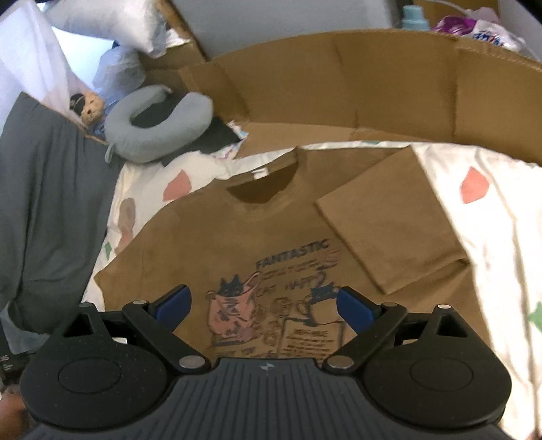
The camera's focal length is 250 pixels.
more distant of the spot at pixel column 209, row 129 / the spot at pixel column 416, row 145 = spot at pixel column 209, row 129
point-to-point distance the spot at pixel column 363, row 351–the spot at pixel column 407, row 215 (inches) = 12.8
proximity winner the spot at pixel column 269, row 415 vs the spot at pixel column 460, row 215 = spot at pixel column 269, row 415
